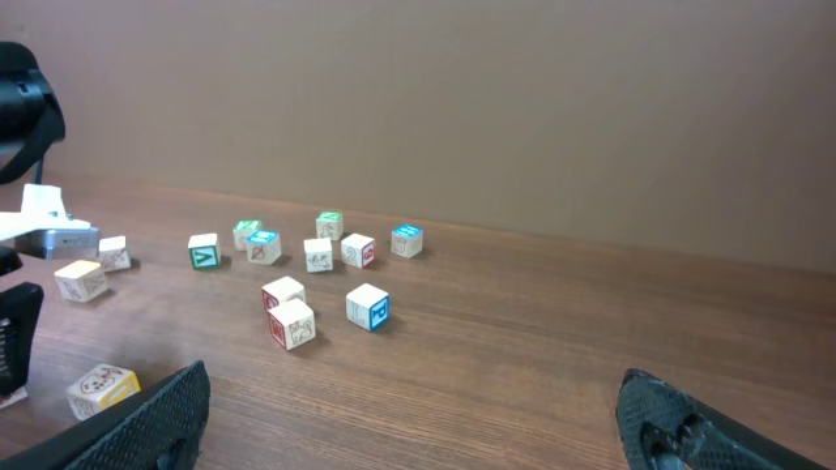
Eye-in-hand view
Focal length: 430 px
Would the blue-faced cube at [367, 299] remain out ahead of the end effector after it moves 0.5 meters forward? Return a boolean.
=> false
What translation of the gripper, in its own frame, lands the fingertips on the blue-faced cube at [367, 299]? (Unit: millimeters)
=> left by 45 millimeters, down by 151 millimeters and forward by 265 millimeters
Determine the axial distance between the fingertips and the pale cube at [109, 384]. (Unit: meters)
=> about 0.148 meters
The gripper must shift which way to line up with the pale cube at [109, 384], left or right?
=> left
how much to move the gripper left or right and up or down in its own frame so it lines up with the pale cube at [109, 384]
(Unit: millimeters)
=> left by 213 millimeters and down by 145 millimeters
